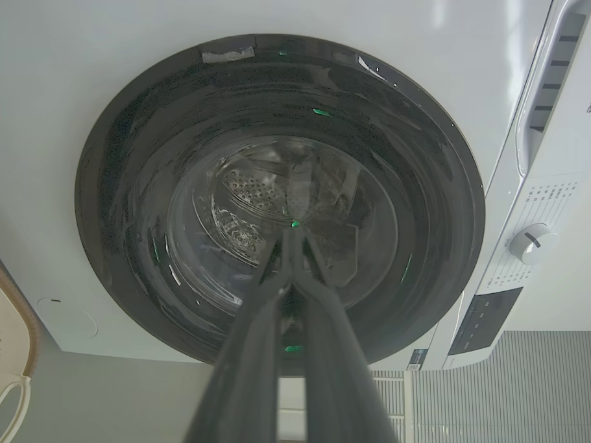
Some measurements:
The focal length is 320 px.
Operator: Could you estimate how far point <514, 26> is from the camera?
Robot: Estimated at 0.280 m.
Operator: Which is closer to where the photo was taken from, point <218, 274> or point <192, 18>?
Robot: Point <192, 18>, it seems.
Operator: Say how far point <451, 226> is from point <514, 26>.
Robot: Around 0.208 m, point to point.
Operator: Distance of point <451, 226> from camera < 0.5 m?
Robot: yes
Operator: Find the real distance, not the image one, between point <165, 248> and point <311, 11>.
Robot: They're about 0.332 m apart.
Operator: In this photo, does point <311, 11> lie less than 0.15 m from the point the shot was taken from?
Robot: no
